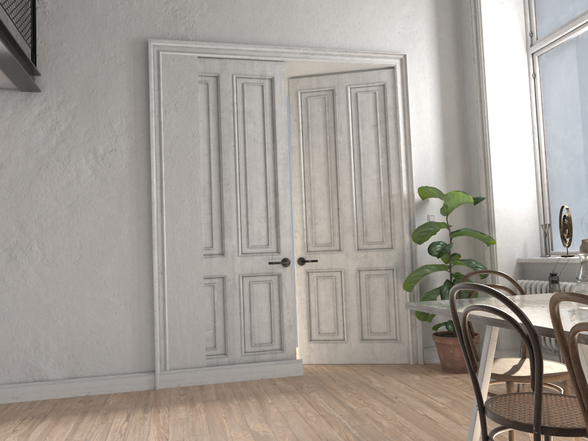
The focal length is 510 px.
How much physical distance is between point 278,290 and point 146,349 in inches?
47.5

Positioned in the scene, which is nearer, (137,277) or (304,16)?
(137,277)

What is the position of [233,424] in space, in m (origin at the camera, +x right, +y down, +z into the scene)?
(-0.38, 1.25, 3.19)

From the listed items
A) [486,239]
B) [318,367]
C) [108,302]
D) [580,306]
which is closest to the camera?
[580,306]

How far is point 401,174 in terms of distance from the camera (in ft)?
15.8

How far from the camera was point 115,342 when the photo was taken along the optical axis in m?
4.14

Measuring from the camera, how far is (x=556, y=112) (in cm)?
451

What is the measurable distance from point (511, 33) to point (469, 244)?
2027 millimetres

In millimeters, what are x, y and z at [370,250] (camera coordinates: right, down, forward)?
(724, 239, 4842)

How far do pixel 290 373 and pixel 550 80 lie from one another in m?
3.49

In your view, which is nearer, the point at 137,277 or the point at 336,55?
the point at 137,277

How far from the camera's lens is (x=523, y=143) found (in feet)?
15.5

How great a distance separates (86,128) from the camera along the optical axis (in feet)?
13.8

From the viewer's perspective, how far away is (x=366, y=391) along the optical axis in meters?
3.83

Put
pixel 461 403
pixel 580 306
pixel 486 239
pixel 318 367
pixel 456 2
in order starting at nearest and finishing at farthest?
1. pixel 580 306
2. pixel 461 403
3. pixel 486 239
4. pixel 318 367
5. pixel 456 2

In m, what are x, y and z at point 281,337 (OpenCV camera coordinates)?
(-0.11, 0.99, 4.48)

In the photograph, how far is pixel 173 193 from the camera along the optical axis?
4.33 metres

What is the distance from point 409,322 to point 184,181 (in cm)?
240

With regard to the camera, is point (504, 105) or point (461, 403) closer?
point (461, 403)

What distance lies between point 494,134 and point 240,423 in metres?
3.34

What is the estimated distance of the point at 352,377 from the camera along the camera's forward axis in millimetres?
4288

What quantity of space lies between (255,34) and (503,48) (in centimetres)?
231

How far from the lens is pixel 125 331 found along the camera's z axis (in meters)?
4.16
